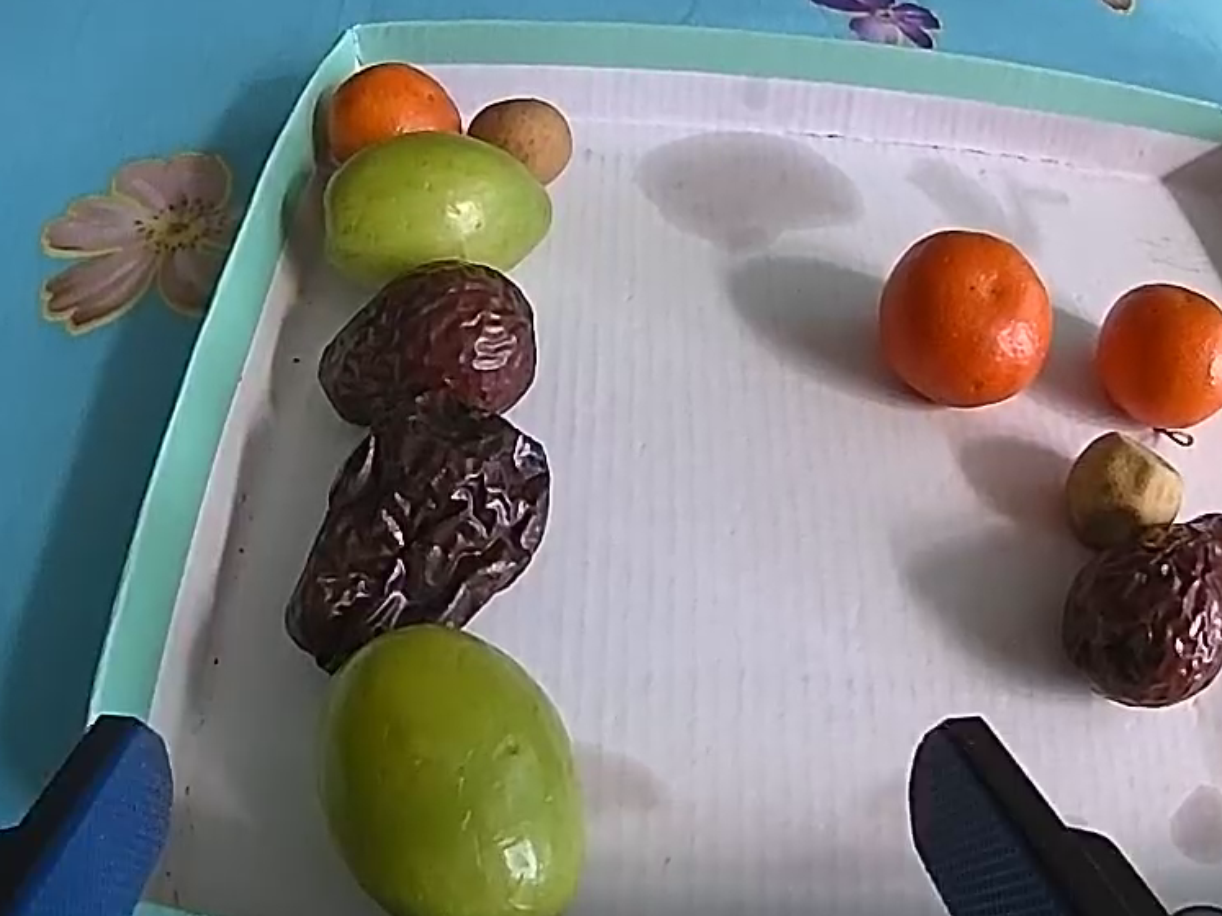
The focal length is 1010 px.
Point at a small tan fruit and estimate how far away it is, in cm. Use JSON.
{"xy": [1124, 491], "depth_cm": 17.7}
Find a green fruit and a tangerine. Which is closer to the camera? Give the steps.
Green fruit: pixel (452, 795), depth: about 13.4 cm
Tangerine: pixel (961, 323), depth: about 19.4 cm
Compare the depths: 13.4 < 19.4
Closer to the camera: green fruit
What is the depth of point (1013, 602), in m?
0.186
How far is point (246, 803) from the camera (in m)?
0.167
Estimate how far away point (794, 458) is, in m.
0.207
